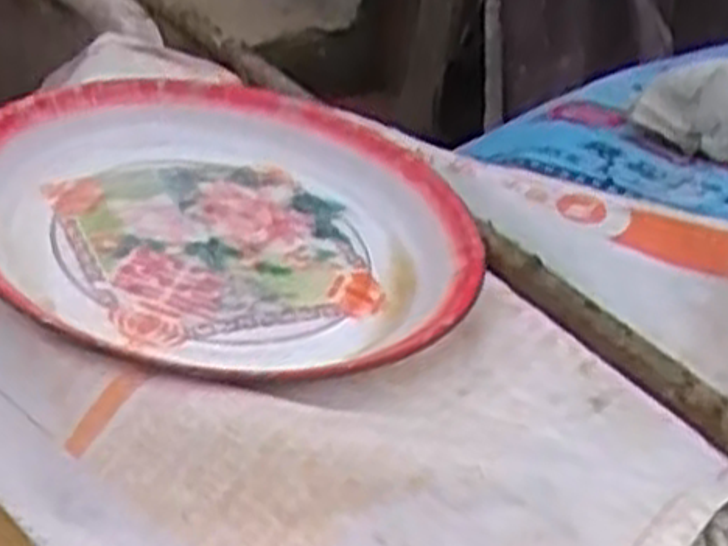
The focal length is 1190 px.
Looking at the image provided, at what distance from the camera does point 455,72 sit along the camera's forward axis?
1.660 metres

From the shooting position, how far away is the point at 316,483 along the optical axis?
0.660 meters

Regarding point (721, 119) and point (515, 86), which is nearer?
point (721, 119)

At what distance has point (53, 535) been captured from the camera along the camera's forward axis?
64.5 cm

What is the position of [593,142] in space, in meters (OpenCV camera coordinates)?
(0.200, -0.115, 1.063)

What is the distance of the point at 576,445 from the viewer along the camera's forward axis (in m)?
0.708

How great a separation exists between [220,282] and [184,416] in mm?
162

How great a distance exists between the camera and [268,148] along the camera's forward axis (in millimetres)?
990

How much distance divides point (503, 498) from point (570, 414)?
0.120 m

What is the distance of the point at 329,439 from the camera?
0.676m

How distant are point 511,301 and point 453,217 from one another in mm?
101

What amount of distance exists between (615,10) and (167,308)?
38.89 inches

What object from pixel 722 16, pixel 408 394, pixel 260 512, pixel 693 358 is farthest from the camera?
pixel 722 16

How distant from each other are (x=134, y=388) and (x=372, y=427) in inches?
5.52

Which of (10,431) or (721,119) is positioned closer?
(10,431)

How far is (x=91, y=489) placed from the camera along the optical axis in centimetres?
66.1

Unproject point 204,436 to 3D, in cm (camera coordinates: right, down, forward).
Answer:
(-9.1, 9.3, 67.1)

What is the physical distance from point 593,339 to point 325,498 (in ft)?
0.832

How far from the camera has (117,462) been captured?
26.30 inches

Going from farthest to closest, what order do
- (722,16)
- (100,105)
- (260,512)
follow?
(722,16), (100,105), (260,512)

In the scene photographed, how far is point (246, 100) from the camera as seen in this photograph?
101.8cm

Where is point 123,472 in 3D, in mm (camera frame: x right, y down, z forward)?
(-137, 113, 666)

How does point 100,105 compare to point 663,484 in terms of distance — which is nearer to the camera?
point 663,484
